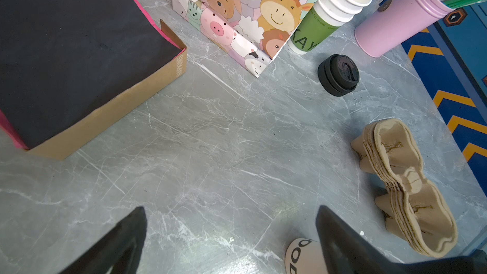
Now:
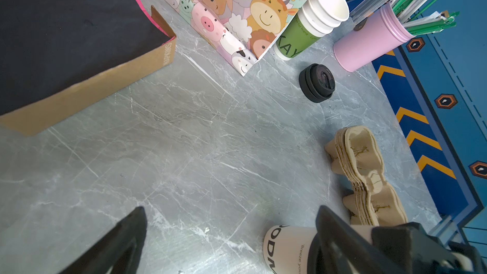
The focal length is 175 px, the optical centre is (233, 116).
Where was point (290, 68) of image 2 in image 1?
[307, 62]
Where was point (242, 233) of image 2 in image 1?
[267, 242]
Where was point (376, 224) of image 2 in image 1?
[416, 227]
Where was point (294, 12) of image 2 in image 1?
[309, 7]
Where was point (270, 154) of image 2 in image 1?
[291, 157]
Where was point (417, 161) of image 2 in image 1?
[462, 150]
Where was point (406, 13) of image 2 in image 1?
out of view
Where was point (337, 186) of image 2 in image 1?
[368, 185]
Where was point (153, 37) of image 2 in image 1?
[164, 51]
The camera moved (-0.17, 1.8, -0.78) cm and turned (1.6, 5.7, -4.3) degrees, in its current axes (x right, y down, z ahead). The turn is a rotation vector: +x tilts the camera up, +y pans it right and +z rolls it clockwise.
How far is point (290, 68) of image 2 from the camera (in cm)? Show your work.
Same point in image 1: (307, 62)
Lens distortion: small
Corrected for the turn = (307, 62) rotated by (-1.6, -5.7, 4.3) degrees = (290, 74)
Shift in y = 74 - 68 = 6 px, too small to triangulate
Estimated depth ~ 43.9 cm
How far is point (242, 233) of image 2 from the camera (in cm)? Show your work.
Same point in image 1: (267, 242)
Lens distortion: small, but non-square pixels can throw off triangulation
Estimated depth ~ 26.9 cm
